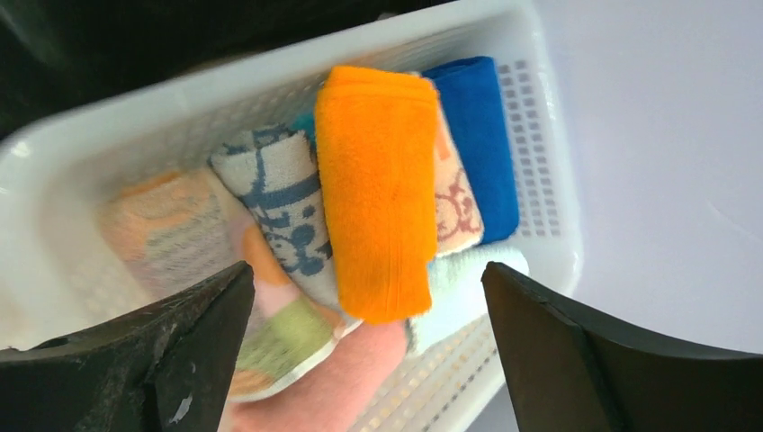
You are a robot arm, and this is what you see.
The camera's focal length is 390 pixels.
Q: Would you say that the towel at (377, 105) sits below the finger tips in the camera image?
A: No.
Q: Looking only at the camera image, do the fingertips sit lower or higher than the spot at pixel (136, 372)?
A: In the camera image, the fingertips appear higher than the spot at pixel (136, 372).
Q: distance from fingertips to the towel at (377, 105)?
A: I estimate 87mm.
